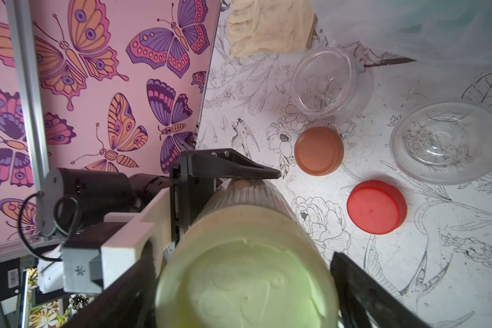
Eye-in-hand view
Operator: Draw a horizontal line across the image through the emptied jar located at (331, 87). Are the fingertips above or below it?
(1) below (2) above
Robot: 1
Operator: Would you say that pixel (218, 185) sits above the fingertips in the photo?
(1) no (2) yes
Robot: 2
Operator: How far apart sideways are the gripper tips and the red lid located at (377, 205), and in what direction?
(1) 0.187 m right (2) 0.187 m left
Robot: 1
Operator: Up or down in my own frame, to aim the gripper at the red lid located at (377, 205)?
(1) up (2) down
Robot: 2
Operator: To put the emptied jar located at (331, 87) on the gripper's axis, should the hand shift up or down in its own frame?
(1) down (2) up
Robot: 2
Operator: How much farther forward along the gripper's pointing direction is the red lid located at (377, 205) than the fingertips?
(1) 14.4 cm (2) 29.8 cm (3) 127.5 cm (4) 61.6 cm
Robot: 1
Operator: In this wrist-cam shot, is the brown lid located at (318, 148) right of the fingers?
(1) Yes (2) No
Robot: 1
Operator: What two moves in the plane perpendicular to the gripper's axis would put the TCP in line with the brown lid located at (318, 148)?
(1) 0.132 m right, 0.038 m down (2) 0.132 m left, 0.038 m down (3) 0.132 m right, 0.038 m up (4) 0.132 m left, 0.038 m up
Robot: 1
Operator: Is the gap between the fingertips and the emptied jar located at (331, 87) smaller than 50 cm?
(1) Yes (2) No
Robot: 1
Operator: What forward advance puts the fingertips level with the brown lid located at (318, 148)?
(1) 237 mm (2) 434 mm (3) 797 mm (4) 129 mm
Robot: 1
